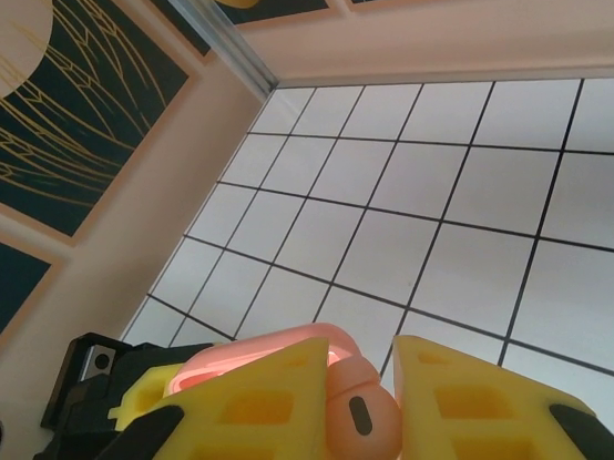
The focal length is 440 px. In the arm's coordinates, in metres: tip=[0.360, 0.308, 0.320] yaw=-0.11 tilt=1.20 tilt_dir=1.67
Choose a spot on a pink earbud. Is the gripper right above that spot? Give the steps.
Pink earbud: at (357, 416)
Spot straight below the gripper: (364, 360)
Error right in the image ≈ 0.000 m
Error up in the image ≈ -0.012 m
Image right, in the arm's axes = (cos(yaw), sin(yaw)) = (cos(-0.11), sin(-0.11)) = (0.994, -0.110)
Image up, in the arm's axes = (-sin(yaw), cos(yaw)) = (0.110, 0.994)
Move = error right × image right + error up × image up = 0.000 × (0.994, -0.110) + (-0.012) × (0.110, 0.994) = (-0.001, -0.012) m
Goal = tip + move = (0.360, 0.308) + (-0.001, -0.012) = (0.359, 0.296) m
Distance to move = √((-0.001)² + (-0.012)²) = 0.012 m
Lined up (within 0.02 m)? 0.012 < 0.02, so yes
